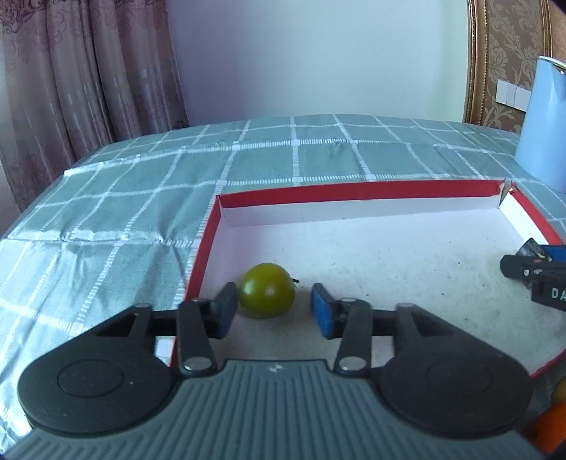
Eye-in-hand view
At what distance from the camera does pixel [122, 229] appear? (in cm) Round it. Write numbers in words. twenty-six centimetres
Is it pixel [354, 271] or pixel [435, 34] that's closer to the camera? pixel [354, 271]
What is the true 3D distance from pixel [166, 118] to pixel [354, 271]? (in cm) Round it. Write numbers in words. one hundred twenty centimetres
